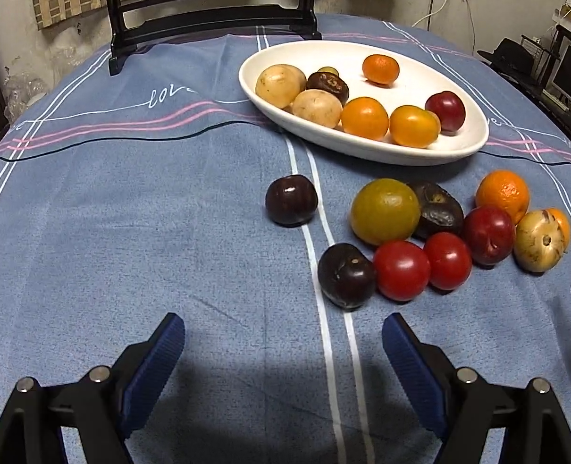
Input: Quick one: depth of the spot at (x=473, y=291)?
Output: Around 0.149 m.
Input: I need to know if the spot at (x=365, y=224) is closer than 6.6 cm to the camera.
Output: Nope.
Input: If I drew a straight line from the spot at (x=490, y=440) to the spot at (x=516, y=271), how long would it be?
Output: Around 0.119 m.
